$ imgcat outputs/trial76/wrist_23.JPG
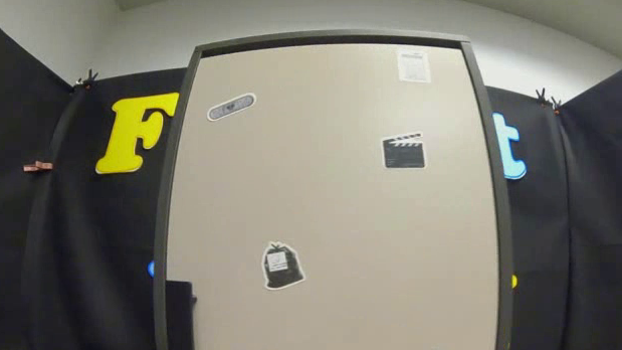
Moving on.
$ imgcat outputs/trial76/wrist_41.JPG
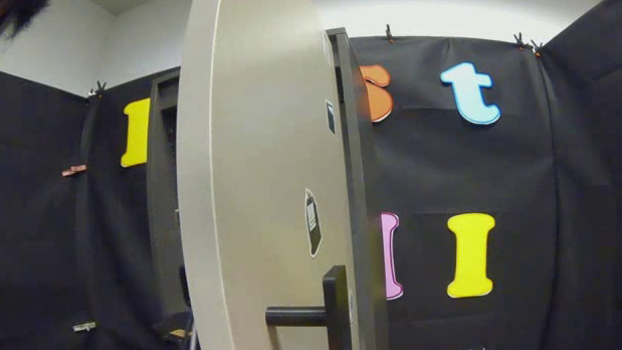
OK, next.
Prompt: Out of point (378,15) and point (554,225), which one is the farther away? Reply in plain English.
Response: Point (378,15) is the more distant one.

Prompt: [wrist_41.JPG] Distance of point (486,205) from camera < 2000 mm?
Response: yes

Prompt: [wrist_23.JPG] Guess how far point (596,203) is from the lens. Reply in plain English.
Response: Looks like 711 mm.

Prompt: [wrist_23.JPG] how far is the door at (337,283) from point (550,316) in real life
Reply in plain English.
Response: Just about 891 mm.

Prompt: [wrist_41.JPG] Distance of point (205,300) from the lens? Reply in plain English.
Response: I'd estimate 109 mm.

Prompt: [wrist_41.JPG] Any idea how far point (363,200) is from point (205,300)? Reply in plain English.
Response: Straight line: 303 mm.

